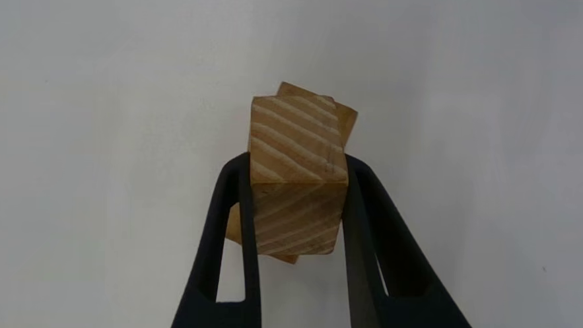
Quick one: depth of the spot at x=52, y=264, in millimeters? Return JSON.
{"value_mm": 184}

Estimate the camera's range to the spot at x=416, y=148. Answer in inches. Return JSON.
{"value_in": 7.6}

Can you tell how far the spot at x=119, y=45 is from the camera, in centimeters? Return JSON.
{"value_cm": 18.3}

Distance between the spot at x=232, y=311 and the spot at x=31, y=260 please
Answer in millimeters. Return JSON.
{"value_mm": 152}

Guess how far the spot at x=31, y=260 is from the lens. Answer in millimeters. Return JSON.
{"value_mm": 183}

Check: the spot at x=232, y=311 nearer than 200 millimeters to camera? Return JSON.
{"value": true}

